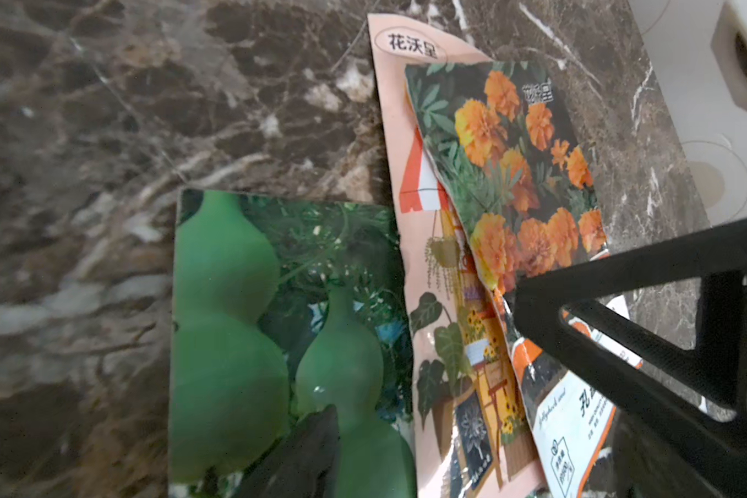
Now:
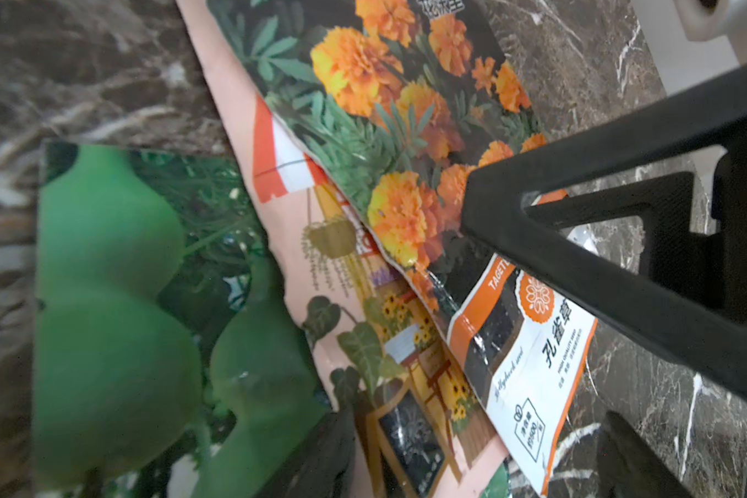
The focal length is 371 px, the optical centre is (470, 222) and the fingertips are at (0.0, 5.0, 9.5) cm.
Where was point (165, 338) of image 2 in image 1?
[262, 356]
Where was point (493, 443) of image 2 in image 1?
[530, 468]
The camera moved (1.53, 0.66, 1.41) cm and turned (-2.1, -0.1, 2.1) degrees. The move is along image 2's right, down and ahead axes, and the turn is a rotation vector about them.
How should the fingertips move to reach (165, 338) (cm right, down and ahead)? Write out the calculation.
Same point in image 1: (262, 356)
Lens distortion: small
Corrected for the turn = (262, 356) rotated by (2.1, 0.1, -2.1) degrees = (270, 348)
Shift in x = 270 - 165 = 105 px
Pixels from centre = 270 - 470 = -200 px
Depth = (focal length × move right - pixels from centre × move ahead) / shift = (371 × 1.53 - (-200) × 1.41) / 105 = (567.63 - (-282)) / 105 = 849.63 / 105 = 8.1 cm
Right of the camera = (x - centre x) × depth / focal length = (165 - 470) × 8.1 / 371 = -6.7 cm
Down from the camera = (y - centre y) × depth / focal length = (338 - 222) × 8.1 / 371 = 2.5 cm
Offset = (right, down, depth) - fingertips = (-6.7, 2.5, 8.1) - (0.0, 5.0, 9.5) = (-6.7, -2.5, -1.4) cm
Between the fingers? no
